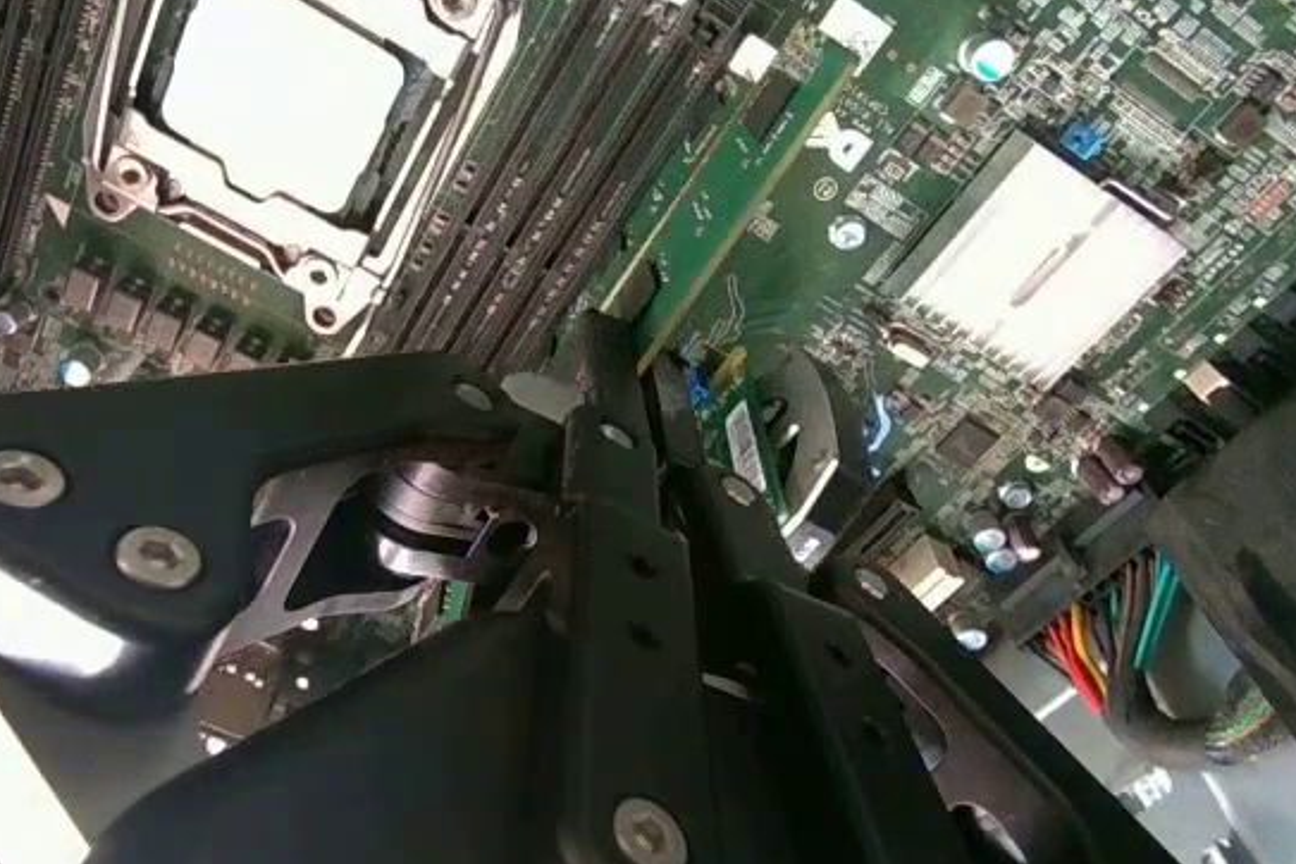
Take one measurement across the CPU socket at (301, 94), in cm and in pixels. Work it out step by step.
True span ~ 7.7 cm
Opposite edges: (109, 36), (463, 143)
Span in pixels = sqrt((463 - 109)**2 + (143 - 36)**2) = 370 px
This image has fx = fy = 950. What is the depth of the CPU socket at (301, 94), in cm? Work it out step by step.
Distance from the camera = focal length * true span / span in pixels = 950 * 7.7 / 370 = 19.8 cm
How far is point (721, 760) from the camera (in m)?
0.086
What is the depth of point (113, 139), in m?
0.207
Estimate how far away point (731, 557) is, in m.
0.116
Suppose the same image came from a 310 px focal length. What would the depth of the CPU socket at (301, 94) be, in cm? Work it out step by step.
Distance from the camera = focal length * true span / span in pixels = 310 * 7.7 / 370 = 6.5 cm
